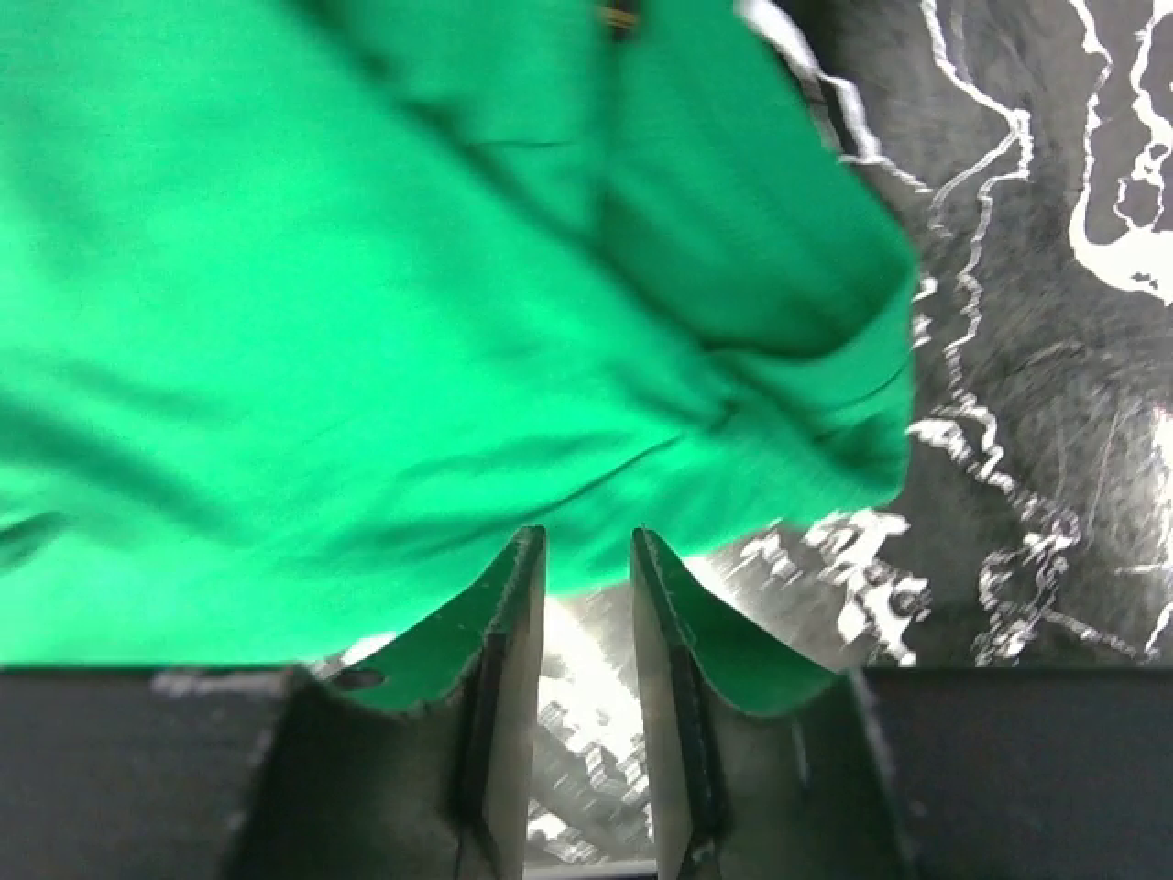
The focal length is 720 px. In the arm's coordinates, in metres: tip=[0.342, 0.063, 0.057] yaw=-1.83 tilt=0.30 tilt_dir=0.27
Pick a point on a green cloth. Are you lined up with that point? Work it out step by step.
Green cloth: pixel (380, 285)
Where the gripper would land: (608, 444)
Offset right in the picture ≈ -0.051 m
Offset up in the picture ≈ 0.040 m
Picture right, in the arm's axes = (cos(yaw), sin(yaw)) = (cos(-1.83), sin(-1.83)) = (-0.256, -0.967)
Picture up, in the arm's axes = (-sin(yaw), cos(yaw)) = (0.967, -0.256)
Move = offset right · picture right + offset up · picture up = -0.051 · (-0.256, -0.967) + 0.040 · (0.967, -0.256) = (0.052, 0.039) m
New position = tip + move = (0.342, 0.063) + (0.052, 0.039) = (0.394, 0.102) m
Distance to move = √(0.052² + 0.039²) = 0.065 m
Lined up (within 0.02 m)? 0.065 ≥ 0.02, so no
